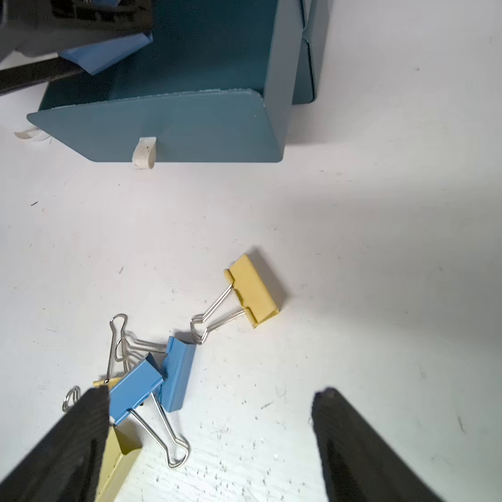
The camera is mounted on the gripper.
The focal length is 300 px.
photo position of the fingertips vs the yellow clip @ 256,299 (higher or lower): Lower
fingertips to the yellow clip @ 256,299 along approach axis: 13.3 centimetres
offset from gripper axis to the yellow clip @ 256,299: Right 3.7 centimetres, down 6.8 centimetres
